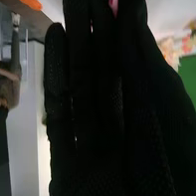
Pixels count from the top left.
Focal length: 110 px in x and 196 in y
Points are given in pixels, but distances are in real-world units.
point column 29, row 152 distance from point column 34, row 4	3.01 metres
camera depth of point column 22, row 31	2.32 metres
point column 38, row 194 minus point column 15, row 81 depth	0.59 metres
